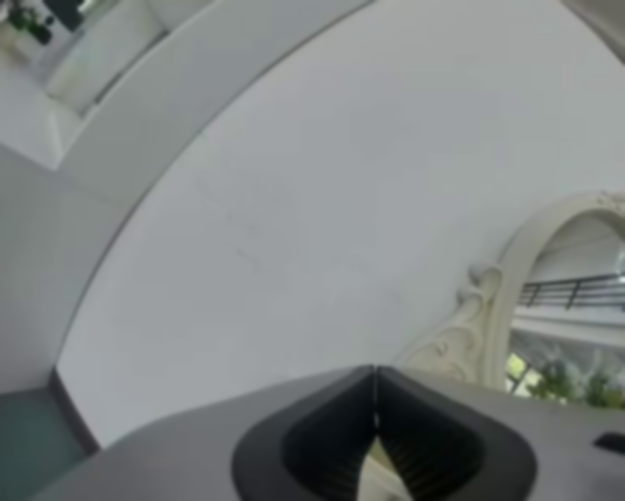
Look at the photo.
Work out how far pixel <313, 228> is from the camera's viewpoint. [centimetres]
50.8 cm.

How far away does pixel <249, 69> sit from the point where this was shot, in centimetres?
58.7 cm.

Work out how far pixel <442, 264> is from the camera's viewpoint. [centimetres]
43.7 cm.

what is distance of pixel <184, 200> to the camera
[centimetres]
59.6 cm.

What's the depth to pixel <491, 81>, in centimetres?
47.9 cm.

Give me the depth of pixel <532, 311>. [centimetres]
36.1 cm.

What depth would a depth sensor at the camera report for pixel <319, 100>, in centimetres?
56.8 cm.

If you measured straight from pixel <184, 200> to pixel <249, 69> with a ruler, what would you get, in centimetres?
37.8 cm.

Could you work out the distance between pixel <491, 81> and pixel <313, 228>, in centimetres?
63.6 cm.

